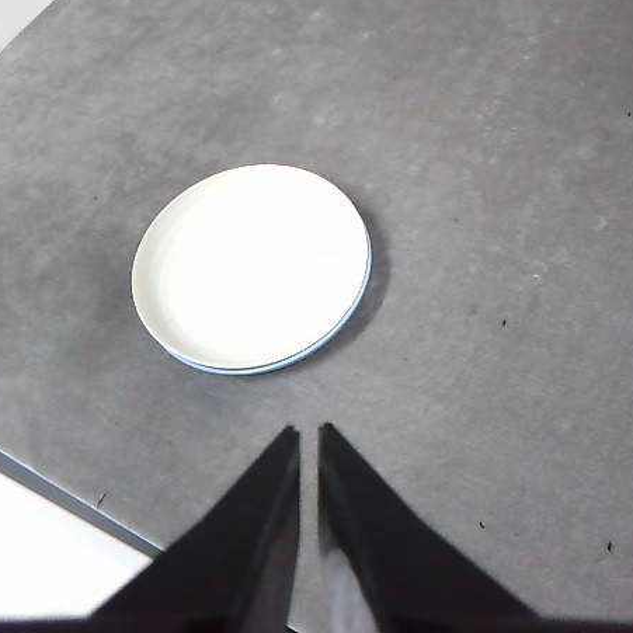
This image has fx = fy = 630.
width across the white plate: 20.3 centimetres
